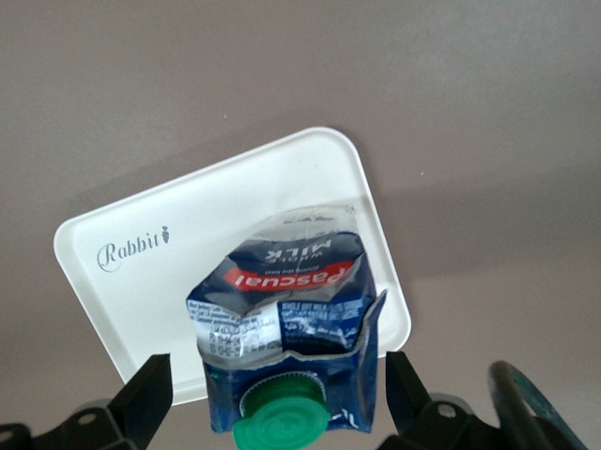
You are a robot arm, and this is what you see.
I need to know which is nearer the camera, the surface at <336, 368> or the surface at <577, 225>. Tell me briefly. the surface at <336, 368>
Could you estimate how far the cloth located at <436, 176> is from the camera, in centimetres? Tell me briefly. I don't see any cloth in this image.
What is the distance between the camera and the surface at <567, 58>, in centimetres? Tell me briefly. 26.6 cm, roughly.
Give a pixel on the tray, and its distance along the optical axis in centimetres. <160, 272>, 34.3 cm
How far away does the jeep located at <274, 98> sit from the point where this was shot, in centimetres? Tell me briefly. No jeep in view, so I can't say.
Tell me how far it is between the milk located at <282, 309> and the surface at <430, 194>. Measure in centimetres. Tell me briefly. Roughly 21.9 cm in a straight line.
